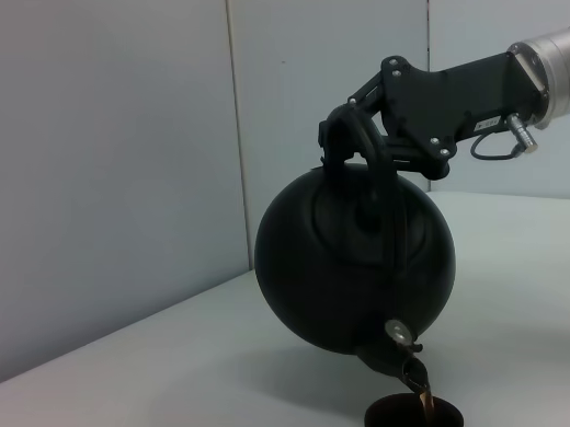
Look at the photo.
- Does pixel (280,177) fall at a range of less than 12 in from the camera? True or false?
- False
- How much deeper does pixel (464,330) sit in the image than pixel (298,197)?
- 5.0 in
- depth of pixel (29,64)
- 19.3 in
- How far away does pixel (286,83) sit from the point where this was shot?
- 28.0 in
